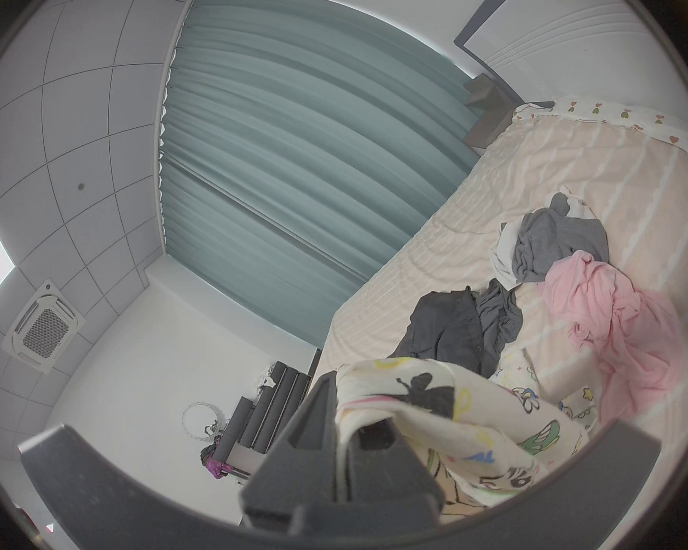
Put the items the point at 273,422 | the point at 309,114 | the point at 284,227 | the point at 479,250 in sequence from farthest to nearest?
the point at 273,422
the point at 284,227
the point at 309,114
the point at 479,250

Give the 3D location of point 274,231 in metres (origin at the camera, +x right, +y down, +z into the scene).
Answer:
(-0.631, -0.393, 1.731)

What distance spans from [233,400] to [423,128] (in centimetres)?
347.0

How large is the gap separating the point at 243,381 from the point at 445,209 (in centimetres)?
299.8

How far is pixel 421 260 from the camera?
0.916m

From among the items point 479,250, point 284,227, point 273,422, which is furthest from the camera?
point 273,422

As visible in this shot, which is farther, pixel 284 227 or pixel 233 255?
pixel 233 255

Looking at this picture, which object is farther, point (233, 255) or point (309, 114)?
point (233, 255)

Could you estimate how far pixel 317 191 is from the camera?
1414 millimetres

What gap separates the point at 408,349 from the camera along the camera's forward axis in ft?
1.875

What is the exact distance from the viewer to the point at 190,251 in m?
2.263

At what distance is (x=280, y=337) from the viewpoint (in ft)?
9.092

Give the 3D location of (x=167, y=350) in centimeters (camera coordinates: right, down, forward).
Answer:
(-240.1, 106.7, 204.2)

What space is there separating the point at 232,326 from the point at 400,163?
2757mm

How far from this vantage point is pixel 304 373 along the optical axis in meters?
2.637

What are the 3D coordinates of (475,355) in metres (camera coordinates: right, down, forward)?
(0.278, 0.170, 0.359)

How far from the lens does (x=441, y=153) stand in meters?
1.075

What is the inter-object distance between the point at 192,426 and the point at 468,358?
305.9 centimetres

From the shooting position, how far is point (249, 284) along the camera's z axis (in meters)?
2.350

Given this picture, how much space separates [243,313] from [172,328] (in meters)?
1.099

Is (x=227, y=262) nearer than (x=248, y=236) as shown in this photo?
No

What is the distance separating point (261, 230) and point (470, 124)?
6.132 feet

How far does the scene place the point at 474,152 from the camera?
1050 mm
